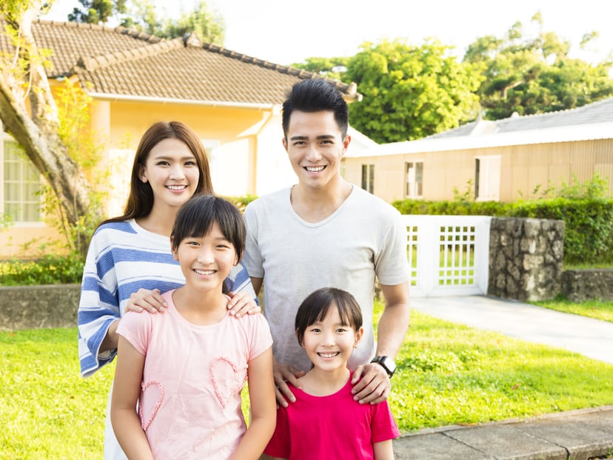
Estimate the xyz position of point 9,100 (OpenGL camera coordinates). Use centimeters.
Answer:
(-357, 156, -832)

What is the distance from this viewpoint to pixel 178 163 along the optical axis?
98.2 inches

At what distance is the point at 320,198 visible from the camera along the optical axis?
262cm

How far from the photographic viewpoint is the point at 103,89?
12.0 meters

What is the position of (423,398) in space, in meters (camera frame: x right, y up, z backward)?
(0.95, -1.36, -5.53)

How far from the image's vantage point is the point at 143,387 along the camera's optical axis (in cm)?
220

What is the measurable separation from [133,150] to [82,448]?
8903mm

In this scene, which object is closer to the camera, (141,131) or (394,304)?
(394,304)

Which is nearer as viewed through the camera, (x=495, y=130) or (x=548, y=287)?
(x=548, y=287)

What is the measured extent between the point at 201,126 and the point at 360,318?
11549 mm

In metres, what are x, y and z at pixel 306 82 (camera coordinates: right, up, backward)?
(0.00, 0.54, -2.53)

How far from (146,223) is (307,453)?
104cm

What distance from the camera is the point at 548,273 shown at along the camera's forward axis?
1078 cm

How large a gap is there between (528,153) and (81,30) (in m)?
12.2

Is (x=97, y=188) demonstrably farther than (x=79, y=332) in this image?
Yes

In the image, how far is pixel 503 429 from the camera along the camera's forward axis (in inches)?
192

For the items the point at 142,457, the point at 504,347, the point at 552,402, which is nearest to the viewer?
the point at 142,457

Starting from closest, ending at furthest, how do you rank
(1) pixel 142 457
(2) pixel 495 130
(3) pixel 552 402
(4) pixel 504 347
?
(1) pixel 142 457, (3) pixel 552 402, (4) pixel 504 347, (2) pixel 495 130

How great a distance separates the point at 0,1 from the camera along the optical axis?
8.47 metres

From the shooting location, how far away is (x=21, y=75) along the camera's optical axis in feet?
29.3

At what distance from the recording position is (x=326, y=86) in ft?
8.19

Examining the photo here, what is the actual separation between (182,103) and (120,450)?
1099cm

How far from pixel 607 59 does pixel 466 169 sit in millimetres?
37338
